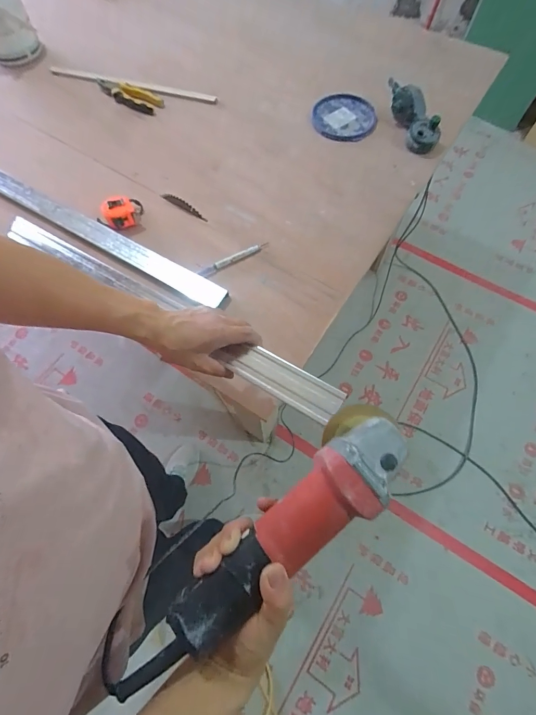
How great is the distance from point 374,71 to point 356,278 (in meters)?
0.622

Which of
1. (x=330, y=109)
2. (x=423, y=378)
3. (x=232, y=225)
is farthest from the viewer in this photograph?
(x=423, y=378)

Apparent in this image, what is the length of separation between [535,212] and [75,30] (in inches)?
79.71

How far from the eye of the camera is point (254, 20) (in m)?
1.002

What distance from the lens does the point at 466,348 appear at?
4.767 ft

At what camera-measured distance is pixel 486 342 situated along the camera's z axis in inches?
57.19

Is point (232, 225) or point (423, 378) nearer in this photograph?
point (232, 225)

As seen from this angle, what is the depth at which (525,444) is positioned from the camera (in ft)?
4.215

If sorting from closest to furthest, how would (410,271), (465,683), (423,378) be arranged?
(465,683), (423,378), (410,271)

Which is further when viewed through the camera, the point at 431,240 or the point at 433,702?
the point at 431,240

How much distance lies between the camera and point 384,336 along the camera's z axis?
147.9 centimetres

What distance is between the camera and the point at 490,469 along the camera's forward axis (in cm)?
124.2

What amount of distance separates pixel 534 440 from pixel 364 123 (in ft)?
4.031

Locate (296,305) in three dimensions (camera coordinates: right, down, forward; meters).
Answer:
(0.055, -0.099, 0.665)

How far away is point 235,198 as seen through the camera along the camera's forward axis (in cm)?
77.4

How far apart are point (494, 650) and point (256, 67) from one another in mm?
1763

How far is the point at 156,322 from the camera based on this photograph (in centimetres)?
44.7

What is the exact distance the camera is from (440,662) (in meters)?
1.012

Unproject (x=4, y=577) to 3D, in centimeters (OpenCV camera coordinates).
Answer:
(-16.2, 13.5, 21.5)

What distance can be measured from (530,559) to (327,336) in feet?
3.427

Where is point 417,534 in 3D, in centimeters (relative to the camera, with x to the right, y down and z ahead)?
(49.3, 58.6, 115.8)

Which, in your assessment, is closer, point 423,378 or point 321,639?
point 321,639

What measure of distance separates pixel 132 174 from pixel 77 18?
0.758 metres
